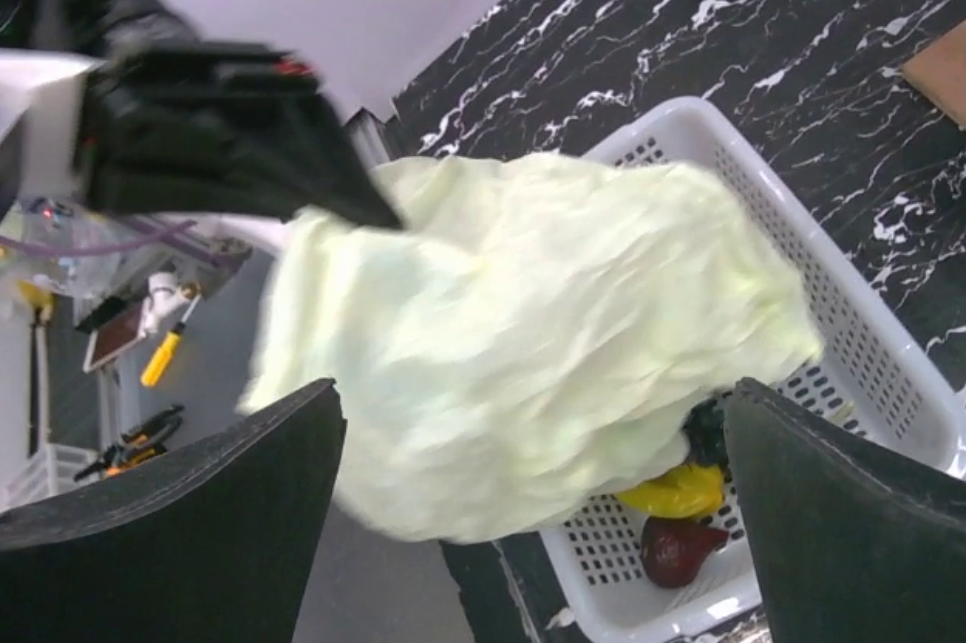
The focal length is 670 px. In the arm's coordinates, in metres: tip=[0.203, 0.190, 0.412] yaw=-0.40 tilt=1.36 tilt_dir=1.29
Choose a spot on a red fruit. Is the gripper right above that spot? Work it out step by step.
Red fruit: pixel (679, 541)
Where the gripper would land: (819, 548)
Offset right in the picture: about -0.087 m
Offset up in the picture: about 0.006 m
Picture right, in the arm's axes = (cos(yaw), sin(yaw)) = (cos(-0.40), sin(-0.40)) = (0.921, -0.389)
Picture up, in the arm's axes = (-sin(yaw), cos(yaw)) = (0.389, 0.921)
Move = offset right * picture right + offset up * picture up = -0.087 * (0.921, -0.389) + 0.006 * (0.389, 0.921) = (-0.078, 0.039) m
Target = tip + move = (0.203, 0.190) + (-0.078, 0.039) = (0.125, 0.229) m
Distance to move = sqrt((-0.078)^2 + 0.039^2) = 0.087 m
Lined up (within 0.02 m)? 0.087 >= 0.02, so no
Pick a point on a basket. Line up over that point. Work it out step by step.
Basket: pixel (875, 373)
Where the gripper would land: (819, 548)
Offset right in the picture: about 0.062 m
Offset up in the picture: about 0.100 m
Picture right, in the arm's axes = (cos(yaw), sin(yaw)) = (cos(-0.40), sin(-0.40)) = (0.921, -0.389)
Picture up, in the arm's axes = (-sin(yaw), cos(yaw)) = (0.389, 0.921)
Move = offset right * picture right + offset up * picture up = 0.062 * (0.921, -0.389) + 0.100 * (0.389, 0.921) = (0.096, 0.068) m
Target = tip + move = (0.203, 0.190) + (0.096, 0.068) = (0.299, 0.258) m
Distance to move = sqrt(0.096^2 + 0.068^2) = 0.118 m
Lined up before moving (within 0.02 m)? 0.118 >= 0.02, so no
